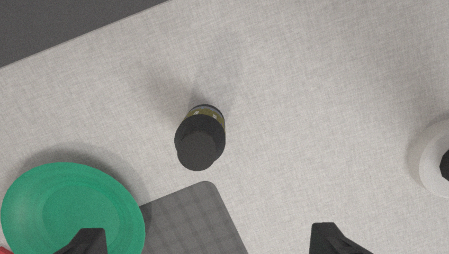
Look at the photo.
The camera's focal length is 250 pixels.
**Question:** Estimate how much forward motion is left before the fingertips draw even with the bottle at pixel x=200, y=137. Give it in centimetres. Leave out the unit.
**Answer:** 9.1

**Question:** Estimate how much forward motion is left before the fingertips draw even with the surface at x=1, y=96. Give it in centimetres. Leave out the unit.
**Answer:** 19.7

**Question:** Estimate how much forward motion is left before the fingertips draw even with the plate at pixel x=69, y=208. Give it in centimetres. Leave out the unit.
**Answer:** 19.1

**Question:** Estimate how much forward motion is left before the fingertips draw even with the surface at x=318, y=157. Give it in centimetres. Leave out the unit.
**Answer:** 18.1

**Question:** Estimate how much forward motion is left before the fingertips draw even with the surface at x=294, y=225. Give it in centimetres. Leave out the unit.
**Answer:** 18.3

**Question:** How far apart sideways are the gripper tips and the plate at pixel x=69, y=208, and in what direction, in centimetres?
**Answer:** 17.1 to the left

